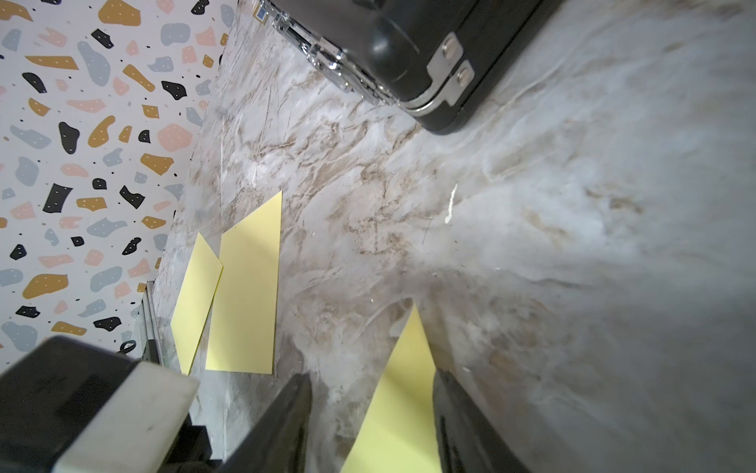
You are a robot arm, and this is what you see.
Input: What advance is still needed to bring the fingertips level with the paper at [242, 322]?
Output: It's 12.5 cm.
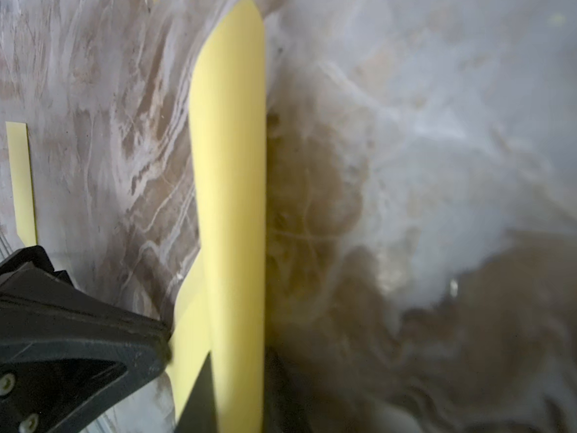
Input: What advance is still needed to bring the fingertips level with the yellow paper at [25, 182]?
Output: It's 26.4 cm.
